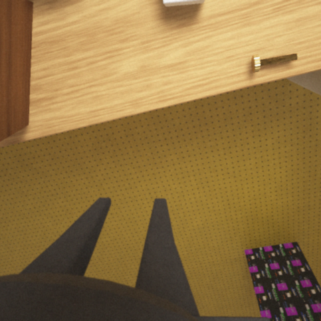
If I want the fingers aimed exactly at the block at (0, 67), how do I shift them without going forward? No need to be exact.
left by 16 cm, then up by 4 cm
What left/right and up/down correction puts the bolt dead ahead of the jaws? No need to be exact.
right by 12 cm, then up by 4 cm
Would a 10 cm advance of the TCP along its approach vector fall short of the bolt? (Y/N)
Y
